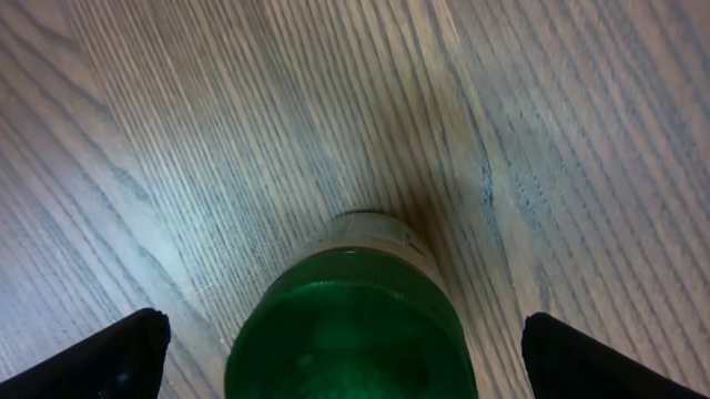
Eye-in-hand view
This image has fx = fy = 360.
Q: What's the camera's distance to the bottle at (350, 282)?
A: 87 millimetres
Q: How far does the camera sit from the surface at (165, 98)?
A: 172 millimetres
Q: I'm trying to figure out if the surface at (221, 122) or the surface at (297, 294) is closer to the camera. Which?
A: the surface at (297, 294)
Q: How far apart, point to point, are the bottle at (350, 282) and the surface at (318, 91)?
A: 104 millimetres
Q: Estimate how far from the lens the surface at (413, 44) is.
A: 156 millimetres
